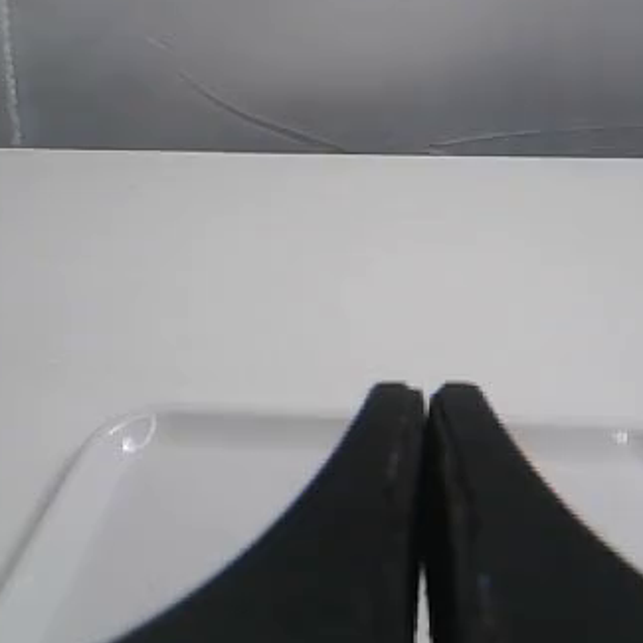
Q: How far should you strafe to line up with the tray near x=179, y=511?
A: Left: 0.091 metres.
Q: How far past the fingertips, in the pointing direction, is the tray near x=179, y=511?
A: 0.225 metres.
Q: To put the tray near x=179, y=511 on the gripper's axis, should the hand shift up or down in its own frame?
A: Down.
